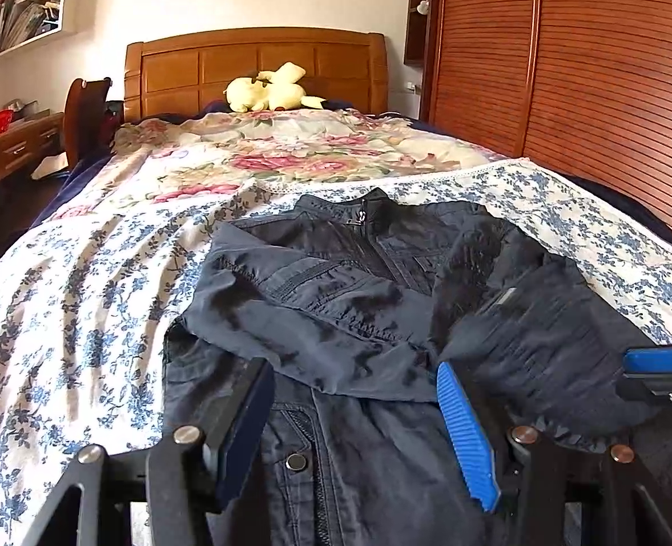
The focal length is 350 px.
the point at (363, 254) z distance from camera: 49 centimetres
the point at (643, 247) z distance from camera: 49 centimetres
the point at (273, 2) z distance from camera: 146 centimetres
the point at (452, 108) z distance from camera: 145 centimetres
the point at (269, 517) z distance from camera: 17 centimetres
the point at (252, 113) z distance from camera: 144 centimetres
